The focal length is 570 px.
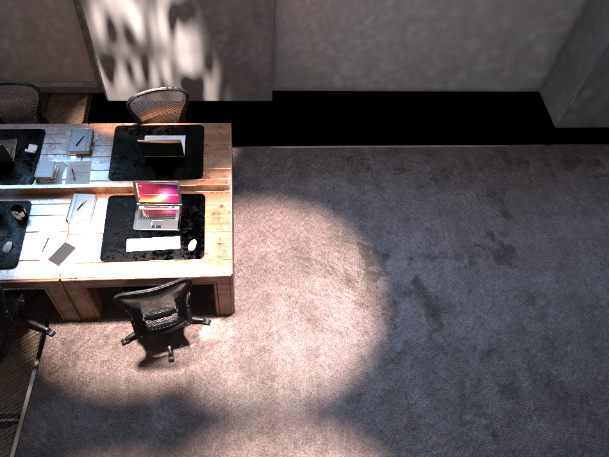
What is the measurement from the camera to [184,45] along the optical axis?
236 inches

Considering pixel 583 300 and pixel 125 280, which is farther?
pixel 583 300

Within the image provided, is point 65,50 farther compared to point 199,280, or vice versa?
point 65,50

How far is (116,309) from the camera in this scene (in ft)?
17.1

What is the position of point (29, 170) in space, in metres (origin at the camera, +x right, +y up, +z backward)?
(-2.48, 0.52, -5.11)

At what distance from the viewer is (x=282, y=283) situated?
5497mm

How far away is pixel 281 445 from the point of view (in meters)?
4.64

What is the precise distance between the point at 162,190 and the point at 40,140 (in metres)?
1.44

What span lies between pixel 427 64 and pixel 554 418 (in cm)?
417

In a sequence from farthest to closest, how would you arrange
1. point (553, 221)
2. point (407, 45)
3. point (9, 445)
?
point (407, 45) > point (553, 221) > point (9, 445)

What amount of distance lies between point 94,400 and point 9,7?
13.4 feet

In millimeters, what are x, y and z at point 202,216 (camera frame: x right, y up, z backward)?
(-895, 106, -4970)

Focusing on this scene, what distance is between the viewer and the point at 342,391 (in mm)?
4934

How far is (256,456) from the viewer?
4573mm

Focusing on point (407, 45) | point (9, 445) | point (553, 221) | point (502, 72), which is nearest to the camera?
point (9, 445)

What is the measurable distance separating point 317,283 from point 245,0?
9.44 ft

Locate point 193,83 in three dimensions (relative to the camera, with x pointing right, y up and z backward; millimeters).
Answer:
(-1258, 1638, -6430)

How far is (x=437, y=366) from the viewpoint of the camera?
513cm

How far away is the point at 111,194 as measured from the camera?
5.04 m

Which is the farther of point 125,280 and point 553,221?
point 553,221

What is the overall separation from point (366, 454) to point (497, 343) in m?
1.64

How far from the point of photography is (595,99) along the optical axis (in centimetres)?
669

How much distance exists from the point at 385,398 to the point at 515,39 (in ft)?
14.6
